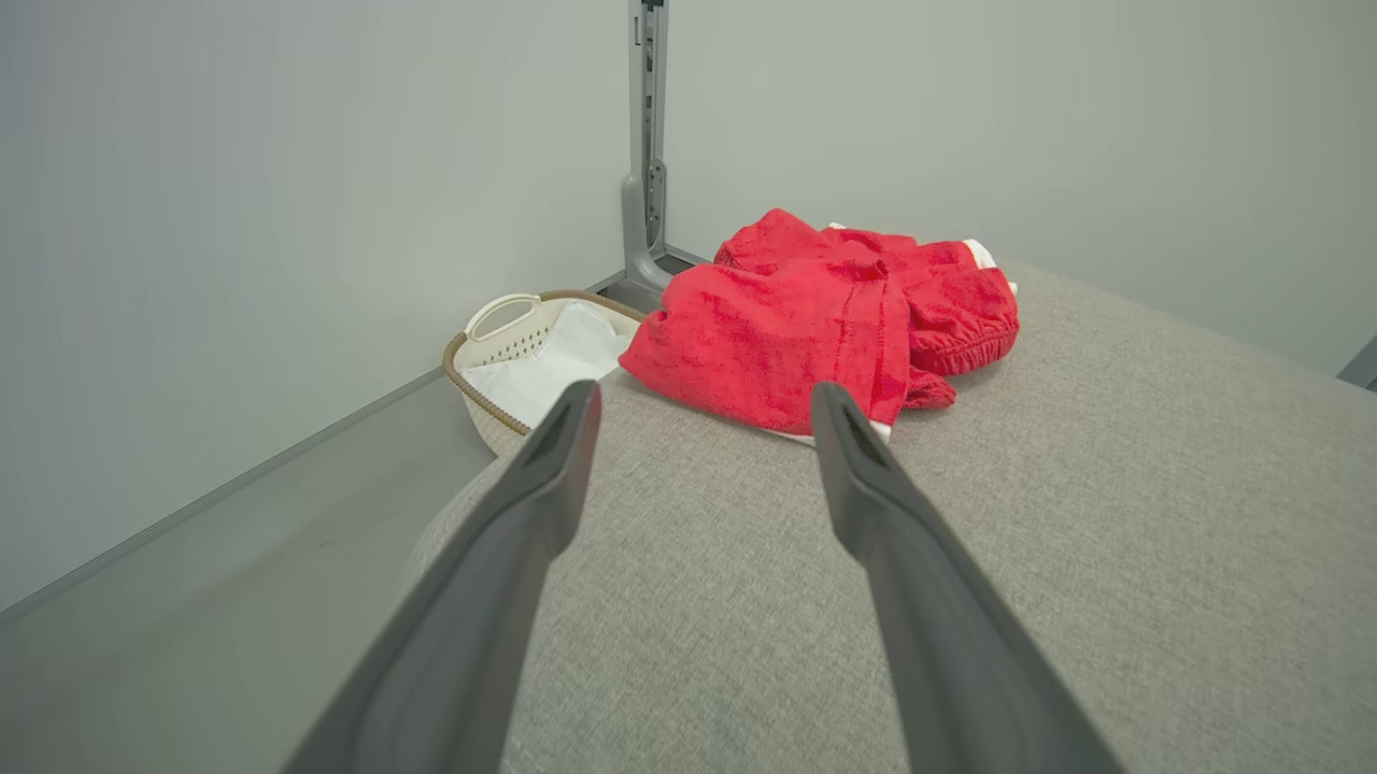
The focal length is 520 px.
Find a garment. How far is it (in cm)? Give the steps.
Position in the image: (826, 313)
Edge pixels: (660, 303), (1001, 357)
Span in pixels = √((1001 - 660)² + (357 - 303)²) = 345 px
Physical span ≈ 19.1 cm
Distance = focal length × physical span / span in pixels = 520 × 19.1 / 345 = 28.8 cm
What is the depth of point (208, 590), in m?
0.466
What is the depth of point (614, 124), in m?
0.786
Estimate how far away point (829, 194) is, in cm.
77.9
